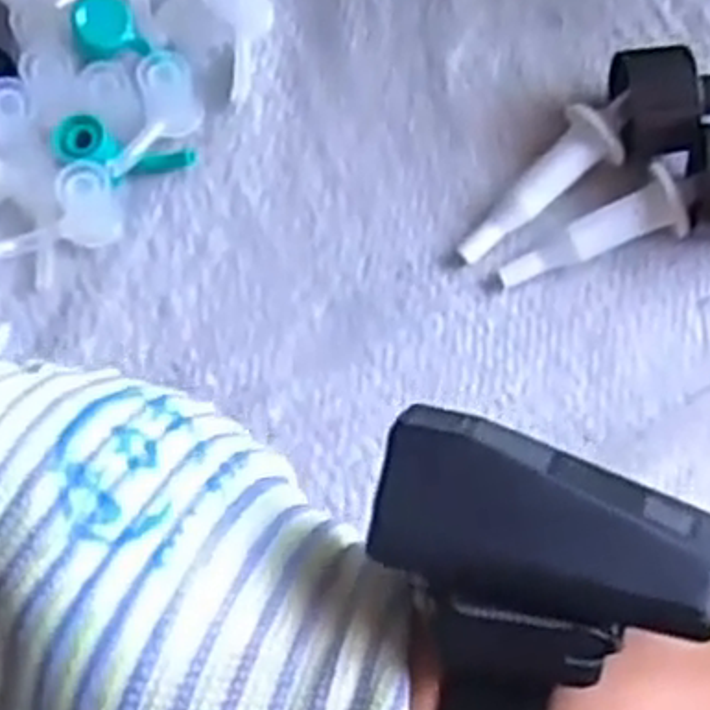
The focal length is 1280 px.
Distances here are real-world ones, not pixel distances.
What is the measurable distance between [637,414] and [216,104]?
0.155 m

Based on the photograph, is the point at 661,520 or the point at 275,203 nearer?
the point at 661,520

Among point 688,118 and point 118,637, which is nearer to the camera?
point 118,637

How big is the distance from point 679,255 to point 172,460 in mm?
175

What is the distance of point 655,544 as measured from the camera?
0.242 m

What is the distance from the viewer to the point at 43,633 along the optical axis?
0.842 ft

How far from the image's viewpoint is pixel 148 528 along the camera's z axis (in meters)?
0.263

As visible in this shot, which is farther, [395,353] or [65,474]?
[395,353]

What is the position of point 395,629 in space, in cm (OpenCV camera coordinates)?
(0.9, 5.8, 26.7)

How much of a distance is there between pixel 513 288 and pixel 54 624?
0.573 ft

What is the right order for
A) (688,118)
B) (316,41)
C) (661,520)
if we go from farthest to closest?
(316,41), (688,118), (661,520)

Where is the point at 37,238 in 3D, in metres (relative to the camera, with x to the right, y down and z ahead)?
(-0.093, -0.034, 0.382)

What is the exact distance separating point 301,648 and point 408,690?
2.4 centimetres

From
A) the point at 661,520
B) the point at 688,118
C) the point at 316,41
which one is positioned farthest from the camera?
the point at 316,41

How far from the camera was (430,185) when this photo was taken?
15.06 inches

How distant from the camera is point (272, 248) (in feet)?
1.250

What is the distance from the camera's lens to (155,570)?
261mm

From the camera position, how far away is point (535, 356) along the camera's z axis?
368mm

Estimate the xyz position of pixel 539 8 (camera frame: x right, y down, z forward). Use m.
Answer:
(0.057, -0.107, 0.396)

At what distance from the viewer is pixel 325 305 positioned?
14.81 inches

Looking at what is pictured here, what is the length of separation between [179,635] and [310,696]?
3.0 cm

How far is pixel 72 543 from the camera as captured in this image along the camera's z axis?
0.258 m

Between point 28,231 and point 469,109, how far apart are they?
136 millimetres
